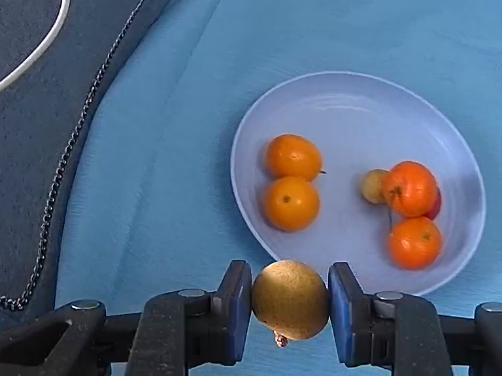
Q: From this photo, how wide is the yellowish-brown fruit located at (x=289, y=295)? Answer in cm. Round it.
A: 2 centimetres
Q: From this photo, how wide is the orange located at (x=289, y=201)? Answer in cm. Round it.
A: 4 centimetres
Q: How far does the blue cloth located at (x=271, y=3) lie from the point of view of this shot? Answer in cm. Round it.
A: 46 centimetres
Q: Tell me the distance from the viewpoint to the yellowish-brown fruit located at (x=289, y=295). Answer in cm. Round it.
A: 13 centimetres
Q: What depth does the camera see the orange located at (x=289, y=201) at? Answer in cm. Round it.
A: 31 centimetres
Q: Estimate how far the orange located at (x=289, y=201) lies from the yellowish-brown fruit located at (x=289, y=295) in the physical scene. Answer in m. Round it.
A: 0.18 metres
